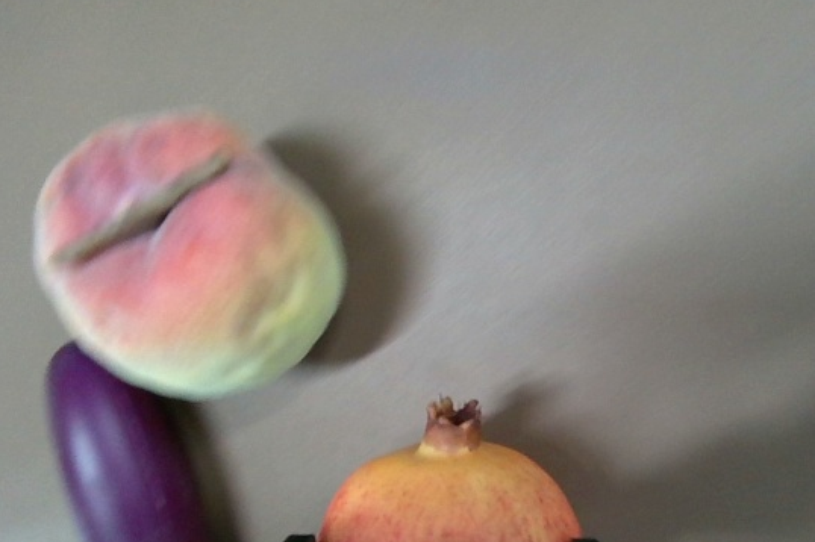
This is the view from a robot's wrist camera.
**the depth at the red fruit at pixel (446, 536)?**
~13.2 centimetres

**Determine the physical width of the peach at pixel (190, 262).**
~8.0 centimetres

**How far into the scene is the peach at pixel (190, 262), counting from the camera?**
~14.3 centimetres

